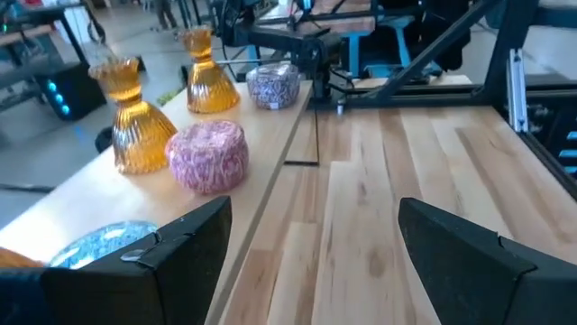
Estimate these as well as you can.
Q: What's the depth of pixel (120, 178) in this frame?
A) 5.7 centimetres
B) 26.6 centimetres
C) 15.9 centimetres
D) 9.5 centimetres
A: B) 26.6 centimetres
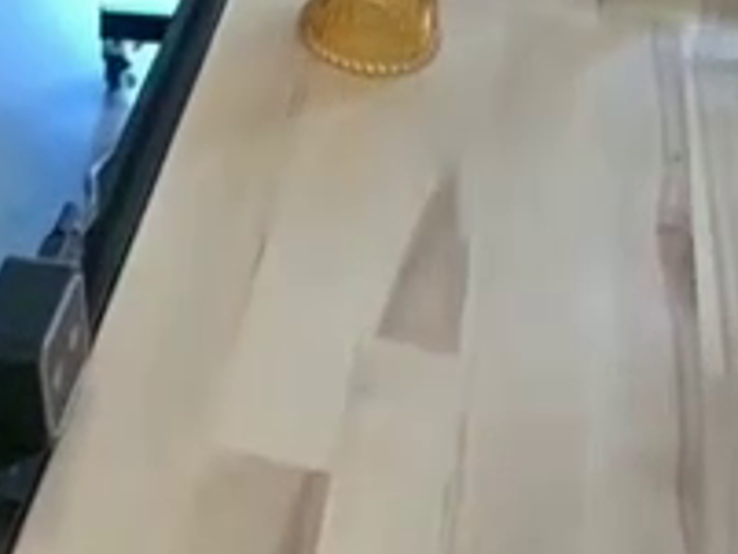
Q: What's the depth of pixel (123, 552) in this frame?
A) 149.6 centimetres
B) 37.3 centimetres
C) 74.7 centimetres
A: B) 37.3 centimetres
